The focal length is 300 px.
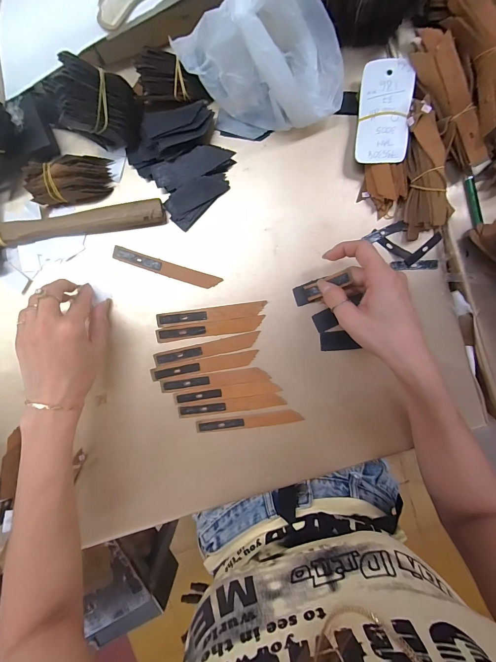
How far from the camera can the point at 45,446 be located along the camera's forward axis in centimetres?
28.0

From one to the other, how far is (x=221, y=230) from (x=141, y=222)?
8.9 cm

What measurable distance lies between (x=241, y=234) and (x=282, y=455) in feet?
0.879

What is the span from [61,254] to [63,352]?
5.15 inches

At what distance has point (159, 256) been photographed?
0.347 metres

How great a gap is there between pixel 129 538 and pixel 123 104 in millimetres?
757

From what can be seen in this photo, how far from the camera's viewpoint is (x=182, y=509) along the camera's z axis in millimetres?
372

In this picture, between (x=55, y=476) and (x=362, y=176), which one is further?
(x=362, y=176)

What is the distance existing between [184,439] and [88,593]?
0.529 meters

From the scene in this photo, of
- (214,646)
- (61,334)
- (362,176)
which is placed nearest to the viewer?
(214,646)

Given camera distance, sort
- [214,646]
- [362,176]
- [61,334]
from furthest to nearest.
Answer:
1. [362,176]
2. [61,334]
3. [214,646]

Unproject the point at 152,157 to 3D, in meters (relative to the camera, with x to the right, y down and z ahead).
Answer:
(-0.104, -0.190, 0.325)

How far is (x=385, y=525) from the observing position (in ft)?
1.294

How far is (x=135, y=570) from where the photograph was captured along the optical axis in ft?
1.963

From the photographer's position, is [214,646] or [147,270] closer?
[214,646]

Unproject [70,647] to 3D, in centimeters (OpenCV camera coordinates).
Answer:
(-15.4, 27.5, 25.8)

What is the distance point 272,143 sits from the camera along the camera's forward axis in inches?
13.33

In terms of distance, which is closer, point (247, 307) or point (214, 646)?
point (214, 646)

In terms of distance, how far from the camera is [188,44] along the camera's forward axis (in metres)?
0.291

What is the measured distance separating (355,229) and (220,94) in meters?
0.203

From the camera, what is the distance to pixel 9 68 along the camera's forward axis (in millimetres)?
306

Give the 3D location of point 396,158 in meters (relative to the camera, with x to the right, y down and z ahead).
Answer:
(0.158, -0.184, 0.316)

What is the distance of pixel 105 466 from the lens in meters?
0.362
